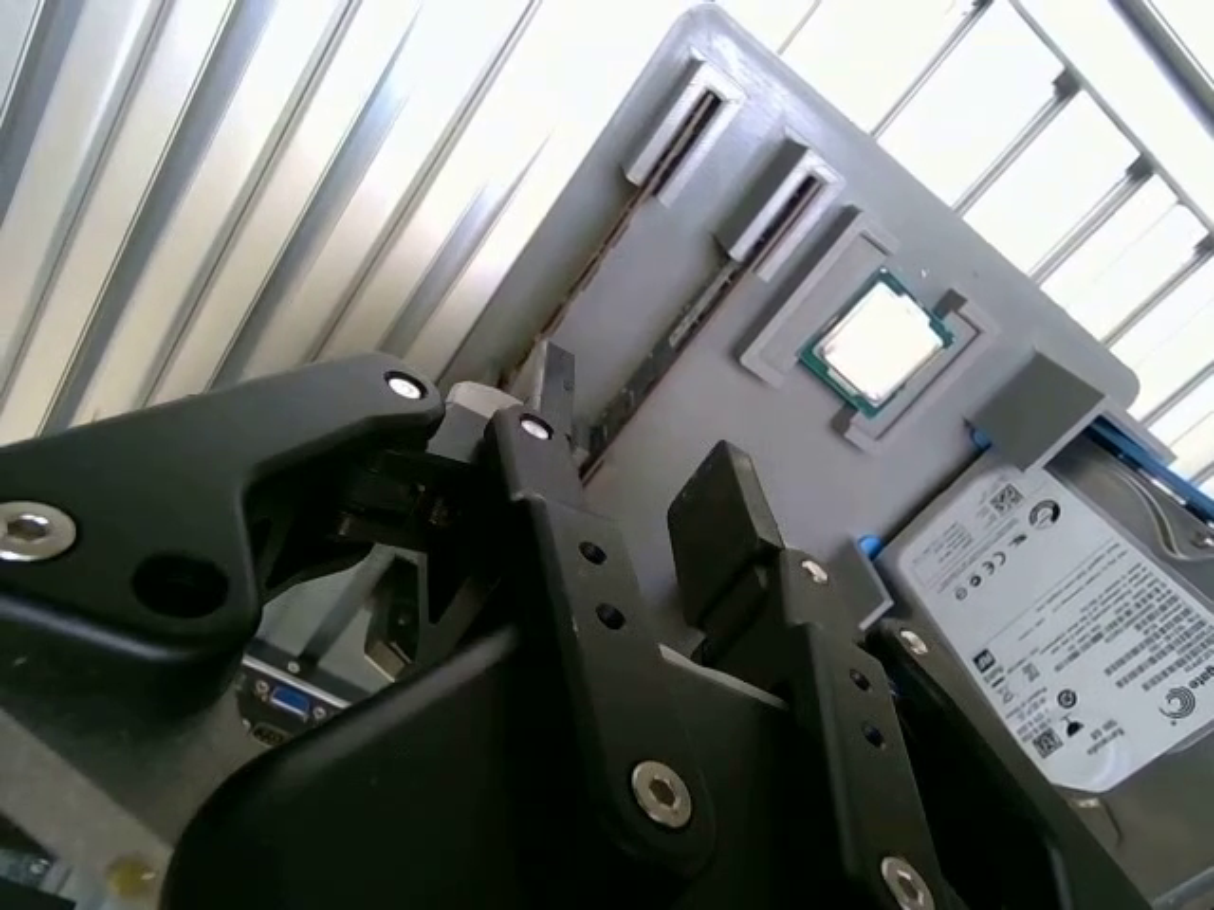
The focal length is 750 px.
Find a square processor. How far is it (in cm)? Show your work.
Location: (882, 340)
Endpoints: (833, 388), (918, 303)
Size in the image = sqrt((918 - 833)**2 + (388 - 303)**2) = 120 px
Physical size ~ 3.6 cm
Depth = focal length * physical size / size in the image = 750 * 3.6 / 120 = 22.5 cm
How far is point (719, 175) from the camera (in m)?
0.22
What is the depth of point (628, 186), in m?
0.23
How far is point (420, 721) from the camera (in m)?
0.07
